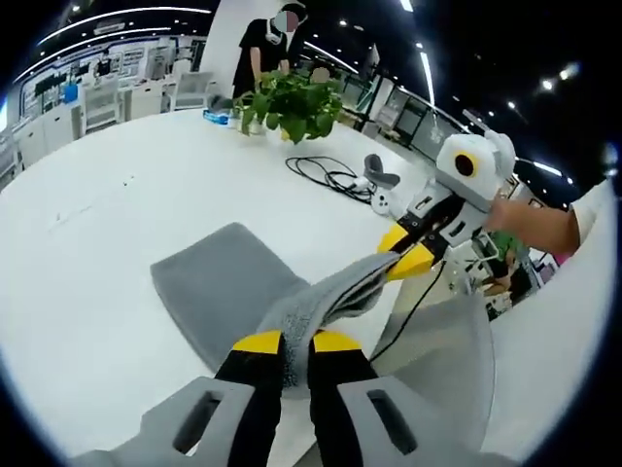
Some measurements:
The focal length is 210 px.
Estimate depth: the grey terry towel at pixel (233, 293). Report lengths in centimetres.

27.7cm

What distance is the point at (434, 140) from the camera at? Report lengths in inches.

191.0in

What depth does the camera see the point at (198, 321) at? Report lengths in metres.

0.228m

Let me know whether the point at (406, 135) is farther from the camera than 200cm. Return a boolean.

True

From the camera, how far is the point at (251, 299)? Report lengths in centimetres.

28.0cm

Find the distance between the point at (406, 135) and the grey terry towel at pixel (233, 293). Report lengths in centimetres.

683.4cm

